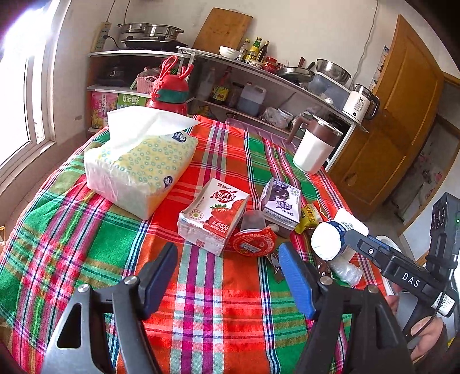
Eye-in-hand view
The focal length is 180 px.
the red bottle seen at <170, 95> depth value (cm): 23.2
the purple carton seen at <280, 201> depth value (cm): 22.3
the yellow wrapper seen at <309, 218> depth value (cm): 23.7
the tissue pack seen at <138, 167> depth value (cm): 16.2
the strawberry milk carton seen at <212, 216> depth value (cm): 17.1
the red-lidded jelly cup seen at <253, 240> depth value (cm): 16.4
